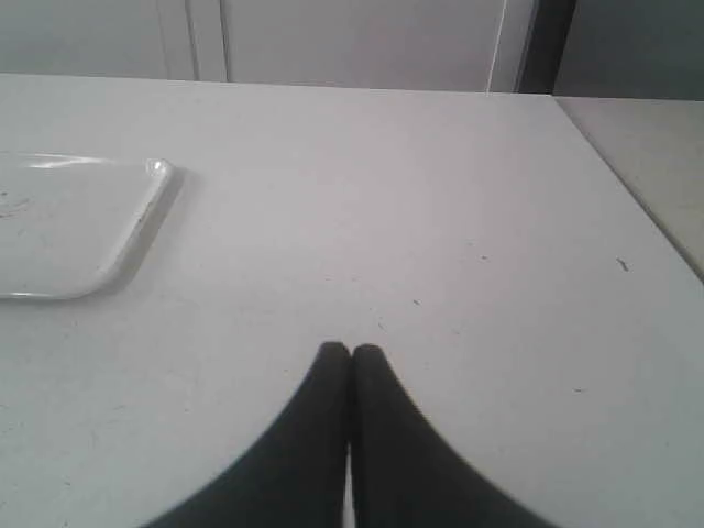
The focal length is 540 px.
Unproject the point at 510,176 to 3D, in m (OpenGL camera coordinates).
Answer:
(0.155, 0.062, -0.525)

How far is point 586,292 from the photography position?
0.390 metres

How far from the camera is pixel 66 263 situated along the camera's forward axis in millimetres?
390

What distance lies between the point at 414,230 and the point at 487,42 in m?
0.758

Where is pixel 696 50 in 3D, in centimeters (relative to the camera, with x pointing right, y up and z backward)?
(60.6, 33.4, -95.6)

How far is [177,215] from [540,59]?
0.838 m

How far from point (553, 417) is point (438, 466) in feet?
0.850

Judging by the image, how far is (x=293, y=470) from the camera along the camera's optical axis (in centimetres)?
7.0

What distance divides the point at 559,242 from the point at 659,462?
0.192m

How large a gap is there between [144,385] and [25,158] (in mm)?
313

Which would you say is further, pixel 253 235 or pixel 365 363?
pixel 253 235

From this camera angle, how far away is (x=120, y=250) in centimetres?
40.2

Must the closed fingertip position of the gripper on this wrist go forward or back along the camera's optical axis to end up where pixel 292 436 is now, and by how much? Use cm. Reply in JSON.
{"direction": "back", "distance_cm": 4.1}

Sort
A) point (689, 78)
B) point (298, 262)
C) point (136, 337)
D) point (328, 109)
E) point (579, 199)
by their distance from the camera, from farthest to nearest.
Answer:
point (689, 78) > point (328, 109) > point (579, 199) > point (298, 262) > point (136, 337)

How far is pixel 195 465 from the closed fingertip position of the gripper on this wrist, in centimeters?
18.6

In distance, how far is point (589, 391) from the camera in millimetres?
318

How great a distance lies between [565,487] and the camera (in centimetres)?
26.9

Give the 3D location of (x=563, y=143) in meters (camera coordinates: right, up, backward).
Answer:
(0.230, 0.105, -0.589)

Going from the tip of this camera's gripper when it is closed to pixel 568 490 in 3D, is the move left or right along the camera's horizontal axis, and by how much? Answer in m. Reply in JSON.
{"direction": "right", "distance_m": 0.107}

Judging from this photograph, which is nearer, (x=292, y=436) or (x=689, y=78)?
(x=292, y=436)

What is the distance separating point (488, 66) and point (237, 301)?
90.1 cm

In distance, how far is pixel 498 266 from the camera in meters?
0.409

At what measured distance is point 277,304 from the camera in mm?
367

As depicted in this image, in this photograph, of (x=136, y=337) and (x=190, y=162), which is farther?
(x=190, y=162)

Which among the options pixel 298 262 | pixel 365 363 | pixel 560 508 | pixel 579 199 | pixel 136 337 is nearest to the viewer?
pixel 365 363

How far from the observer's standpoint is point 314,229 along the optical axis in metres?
0.440

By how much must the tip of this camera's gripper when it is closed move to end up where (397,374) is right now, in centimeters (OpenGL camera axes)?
(2.8, -4.7, -20.1)
